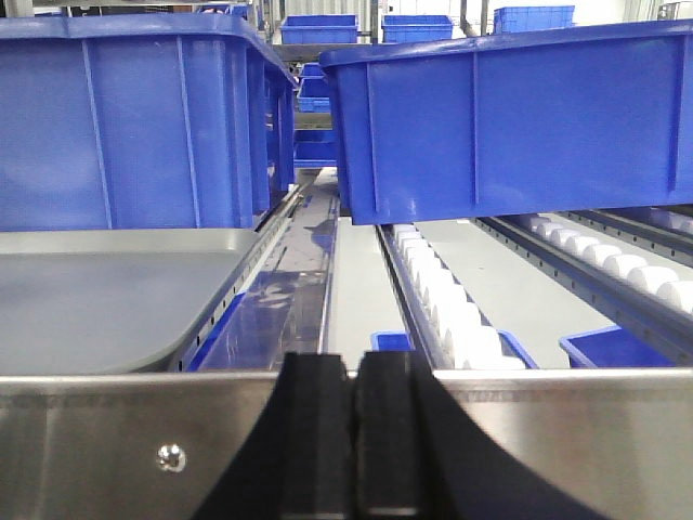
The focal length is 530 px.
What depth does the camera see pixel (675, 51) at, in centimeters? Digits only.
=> 48.6
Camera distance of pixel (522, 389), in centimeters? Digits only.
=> 17.6
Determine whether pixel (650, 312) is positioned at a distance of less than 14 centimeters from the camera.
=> Nope.
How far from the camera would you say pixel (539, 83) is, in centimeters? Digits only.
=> 49.4
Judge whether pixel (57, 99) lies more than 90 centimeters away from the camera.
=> Nope.
